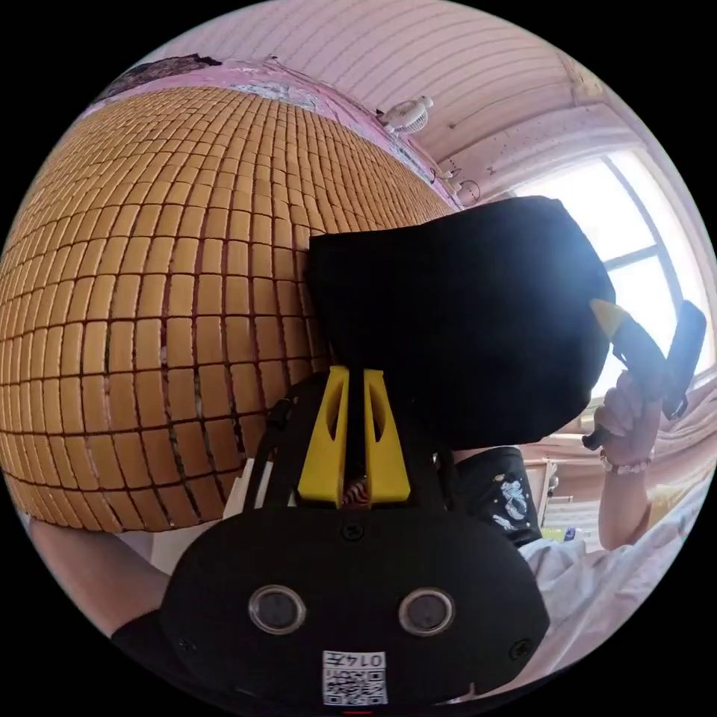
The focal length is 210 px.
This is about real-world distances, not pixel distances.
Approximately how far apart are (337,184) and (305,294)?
25.4cm

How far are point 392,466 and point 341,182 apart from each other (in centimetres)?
42.5

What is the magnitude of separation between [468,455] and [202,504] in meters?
0.382

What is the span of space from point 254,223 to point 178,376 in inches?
6.44

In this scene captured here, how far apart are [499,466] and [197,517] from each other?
0.399 m

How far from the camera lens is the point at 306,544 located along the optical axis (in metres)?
0.041

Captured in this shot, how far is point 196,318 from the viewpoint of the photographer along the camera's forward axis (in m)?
0.129

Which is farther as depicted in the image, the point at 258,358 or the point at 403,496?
the point at 258,358

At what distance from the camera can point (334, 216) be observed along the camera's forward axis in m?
0.252

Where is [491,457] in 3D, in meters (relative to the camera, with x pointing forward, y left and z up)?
(0.301, -0.224, -0.156)

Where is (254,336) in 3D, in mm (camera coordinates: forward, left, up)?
(158, 88, 24)

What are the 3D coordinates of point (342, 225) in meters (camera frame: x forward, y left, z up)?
(0.258, 0.027, 0.199)

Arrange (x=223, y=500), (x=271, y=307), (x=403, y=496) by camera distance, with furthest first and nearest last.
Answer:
(x=271, y=307)
(x=223, y=500)
(x=403, y=496)

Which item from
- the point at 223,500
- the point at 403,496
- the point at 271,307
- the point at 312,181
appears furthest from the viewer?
the point at 312,181

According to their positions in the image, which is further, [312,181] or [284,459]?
[312,181]

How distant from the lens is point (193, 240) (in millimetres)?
129

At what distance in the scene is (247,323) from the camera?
0.156 m

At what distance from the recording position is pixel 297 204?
0.698ft

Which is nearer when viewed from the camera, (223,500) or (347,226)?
(223,500)

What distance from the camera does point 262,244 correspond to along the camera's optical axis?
17.5cm

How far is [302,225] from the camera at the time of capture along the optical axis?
0.210 m

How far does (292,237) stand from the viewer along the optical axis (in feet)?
0.652

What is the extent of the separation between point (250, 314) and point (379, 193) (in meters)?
0.409
